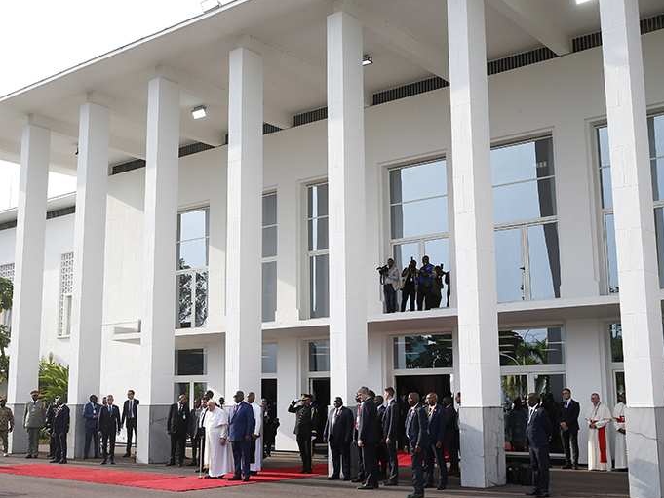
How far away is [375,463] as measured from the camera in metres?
13.7

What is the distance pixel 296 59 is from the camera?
66.6ft

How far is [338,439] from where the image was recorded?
49.2ft

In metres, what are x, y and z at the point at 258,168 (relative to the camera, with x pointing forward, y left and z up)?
(18.56, 1.73, 1.91)

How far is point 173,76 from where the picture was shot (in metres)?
20.8

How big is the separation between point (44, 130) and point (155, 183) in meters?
6.33

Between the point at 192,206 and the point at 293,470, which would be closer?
the point at 293,470

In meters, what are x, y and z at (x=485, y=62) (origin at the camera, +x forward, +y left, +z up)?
(15.16, -2.91, 3.55)

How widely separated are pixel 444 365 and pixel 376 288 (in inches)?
108

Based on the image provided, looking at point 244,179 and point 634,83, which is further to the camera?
point 244,179

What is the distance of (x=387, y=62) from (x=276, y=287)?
768 centimetres

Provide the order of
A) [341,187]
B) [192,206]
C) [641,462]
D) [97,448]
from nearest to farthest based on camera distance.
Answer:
[641,462] → [341,187] → [97,448] → [192,206]

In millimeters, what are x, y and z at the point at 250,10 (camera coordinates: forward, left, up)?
(17708, 1850, 5384)

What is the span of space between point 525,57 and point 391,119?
398 centimetres

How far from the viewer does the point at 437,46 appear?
20.0m

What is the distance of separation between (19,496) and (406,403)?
9.90 meters

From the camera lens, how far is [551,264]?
1946 centimetres

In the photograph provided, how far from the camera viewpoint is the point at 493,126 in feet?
67.3

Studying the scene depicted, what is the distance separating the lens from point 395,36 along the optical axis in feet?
60.8

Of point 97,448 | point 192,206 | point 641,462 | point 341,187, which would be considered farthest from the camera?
point 192,206

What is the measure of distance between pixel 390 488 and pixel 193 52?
1180 cm

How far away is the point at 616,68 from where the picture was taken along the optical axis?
13.5m
